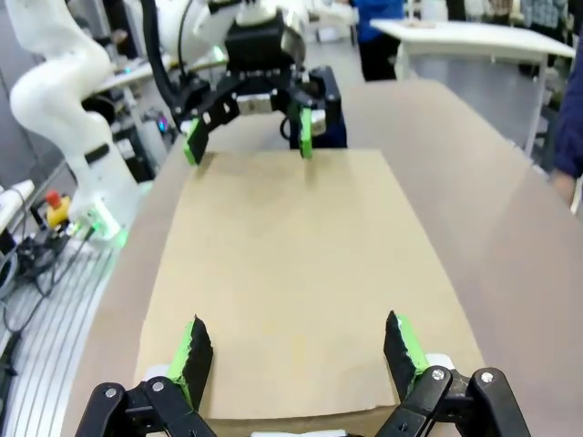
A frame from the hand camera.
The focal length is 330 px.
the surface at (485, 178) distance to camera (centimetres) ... 39
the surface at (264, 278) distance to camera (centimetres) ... 18
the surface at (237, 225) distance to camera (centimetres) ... 21
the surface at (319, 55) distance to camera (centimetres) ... 405
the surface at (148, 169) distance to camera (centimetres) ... 202
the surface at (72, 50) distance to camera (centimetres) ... 47
